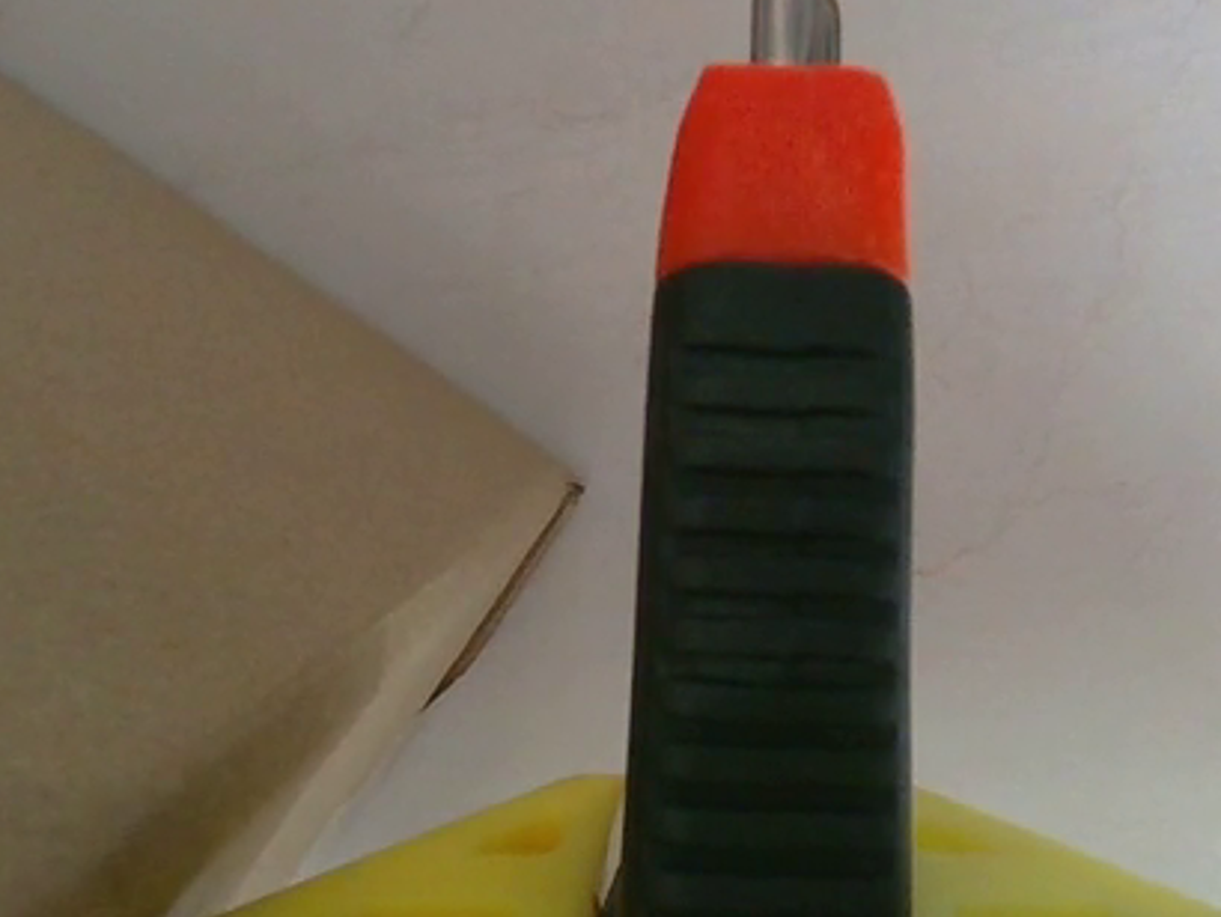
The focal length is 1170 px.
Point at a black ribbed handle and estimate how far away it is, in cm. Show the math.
Pixel: (763, 897)
Opposite edges: (632, 701), (906, 701)
Span in the image = 906 - 632 = 274 px
Real span: about 1.4 cm
Depth = focal length * real span / span in the image = 1170 * 1.4 / 274 = 6.0 cm
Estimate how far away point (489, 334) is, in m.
0.187
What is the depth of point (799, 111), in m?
0.069
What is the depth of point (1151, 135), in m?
0.178
